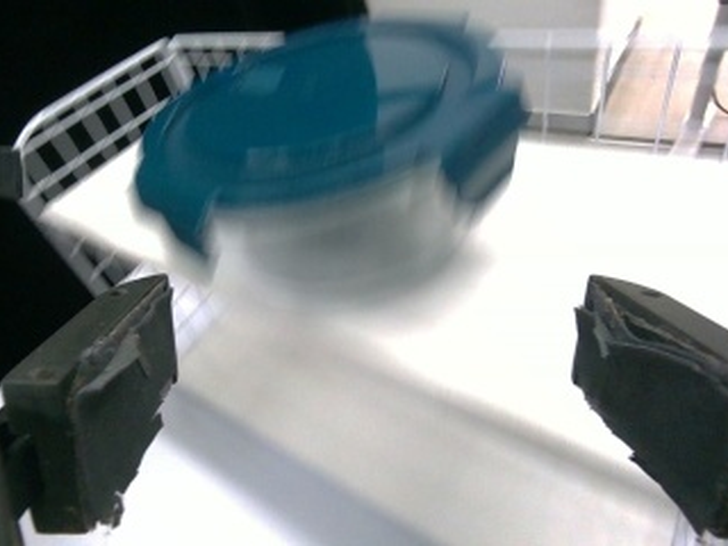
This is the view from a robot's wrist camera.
Measure how far the spot at <344, 490> and the spot at <221, 487> are from each other. [centimeters]
9.8

Measure how far the spot at <485, 440> and the spot at <371, 476> are from each other. [centimeters]
8.3

Measure how far the spot at <635, 410> and the spot at <262, 344> are from each other. [centimeters]
39.6

Estimate depth: the spot at <344, 490>. [centimeters]
35.6

What distance is the spot at <635, 410> from the camera at in centimeters?
8.0

Quick one: depth of the spot at <262, 344> in centimeters?
44.9

Work out how far the spot at <449, 453> is from the camera's viewpoint. [centimeters]
34.7

Looking at this photo, what's the depth of the spot at <221, 487> in centimeters?
37.5

